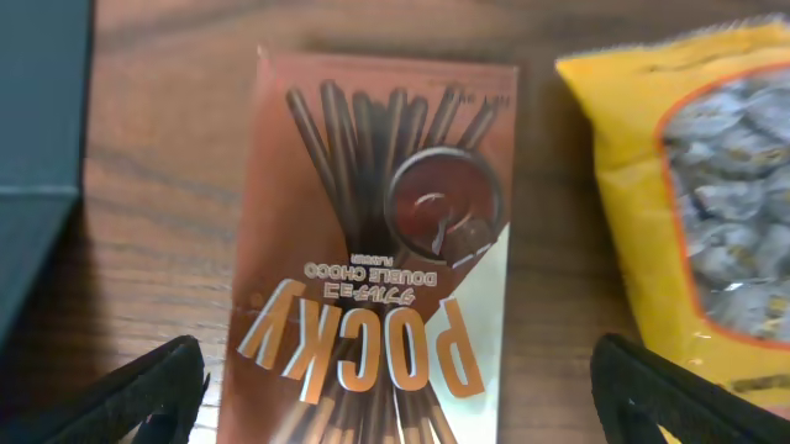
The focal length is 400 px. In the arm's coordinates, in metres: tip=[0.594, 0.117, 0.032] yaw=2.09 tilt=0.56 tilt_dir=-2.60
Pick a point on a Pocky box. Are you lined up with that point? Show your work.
Pocky box: at (384, 248)
Spot straight below the gripper: (391, 358)
Error right in the picture ≈ -0.002 m
Error up in the picture ≈ 0.029 m
Picture right, in the arm's axes = (cos(yaw), sin(yaw)) = (cos(2.09), sin(2.09)) = (-0.496, 0.868)
Picture up, in the arm's axes = (-sin(yaw), cos(yaw)) = (-0.868, -0.496)
Move = error right · picture right + error up · picture up = -0.002 · (-0.496, 0.868) + 0.029 · (-0.868, -0.496) = (-0.024, -0.016) m
New position = tip + move = (0.594, 0.117) + (-0.024, -0.016) = (0.570, 0.101) m
Length of the move = √((-0.024)² + (-0.016)²) = 0.029 m
Lined up (within 0.02 m)? 0.029 ≥ 0.02, so no
